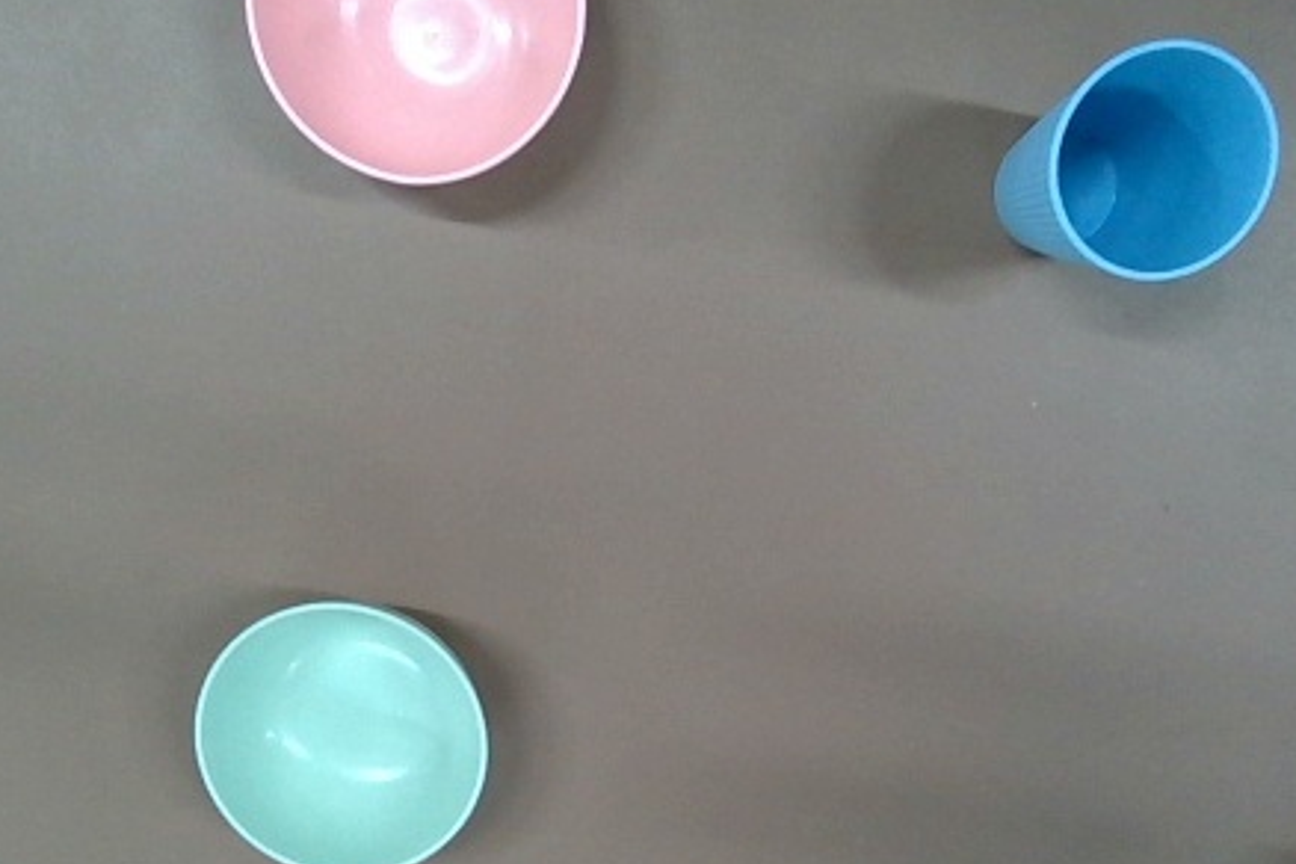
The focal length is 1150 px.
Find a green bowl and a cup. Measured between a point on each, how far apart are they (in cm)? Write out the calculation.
Green bowl: pixel (341, 732), depth ≈ 57.7 cm
Cup: pixel (1143, 176), depth ≈ 49.0 cm
Offset across the image ≈ 44.3 cm
Depth offset = 57.7 - 49.0 = 8.7 cm
Total distance = √(offset across the image² + depth offset²) = √(44.3² + 8.7²) = 45.1 cm
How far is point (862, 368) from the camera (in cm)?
53.5
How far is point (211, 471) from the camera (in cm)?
55.3
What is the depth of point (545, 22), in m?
0.471
